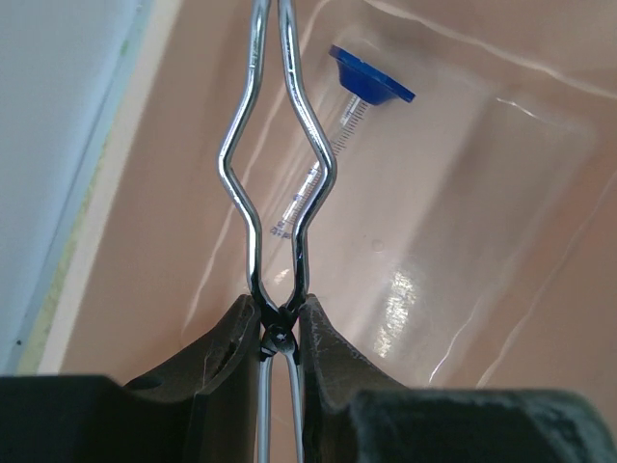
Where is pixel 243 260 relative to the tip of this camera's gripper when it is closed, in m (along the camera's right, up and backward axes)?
(-0.036, 0.006, -0.145)

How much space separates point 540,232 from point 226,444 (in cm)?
24.2

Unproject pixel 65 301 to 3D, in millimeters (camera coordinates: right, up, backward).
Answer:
(-106, -31, -178)

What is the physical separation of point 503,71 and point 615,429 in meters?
0.177

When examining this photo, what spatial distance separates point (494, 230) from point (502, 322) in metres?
0.061

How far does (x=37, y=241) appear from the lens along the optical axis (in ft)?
1.218

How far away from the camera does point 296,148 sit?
269mm

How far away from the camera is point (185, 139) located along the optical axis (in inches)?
7.19

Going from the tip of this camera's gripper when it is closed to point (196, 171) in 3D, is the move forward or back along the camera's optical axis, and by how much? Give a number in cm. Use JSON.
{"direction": "forward", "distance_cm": 5.3}

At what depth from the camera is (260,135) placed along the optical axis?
0.245m

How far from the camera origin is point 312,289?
295 millimetres

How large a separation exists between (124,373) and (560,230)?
26.6 cm

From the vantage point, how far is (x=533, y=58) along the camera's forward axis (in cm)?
20.6

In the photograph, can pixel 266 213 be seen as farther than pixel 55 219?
No

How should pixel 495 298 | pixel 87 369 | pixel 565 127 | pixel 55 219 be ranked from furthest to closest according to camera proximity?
pixel 55 219
pixel 495 298
pixel 565 127
pixel 87 369

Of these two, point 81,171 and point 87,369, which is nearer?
point 87,369

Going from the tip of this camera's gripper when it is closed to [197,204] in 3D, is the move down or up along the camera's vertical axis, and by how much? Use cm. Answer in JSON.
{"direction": "up", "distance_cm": 4.1}

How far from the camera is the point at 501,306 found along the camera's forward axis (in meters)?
0.264

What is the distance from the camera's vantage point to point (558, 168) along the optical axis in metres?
0.241

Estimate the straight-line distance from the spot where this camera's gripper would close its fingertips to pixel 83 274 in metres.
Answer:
0.089

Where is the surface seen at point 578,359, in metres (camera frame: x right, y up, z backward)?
(0.168, -0.079, -0.256)

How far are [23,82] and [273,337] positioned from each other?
11.03 inches

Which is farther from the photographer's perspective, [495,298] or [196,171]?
[495,298]

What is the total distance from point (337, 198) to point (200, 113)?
123 mm

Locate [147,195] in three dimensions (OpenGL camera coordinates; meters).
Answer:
(-0.069, 0.016, -0.178)

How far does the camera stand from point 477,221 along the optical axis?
25.7cm

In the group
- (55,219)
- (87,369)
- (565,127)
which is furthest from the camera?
(55,219)
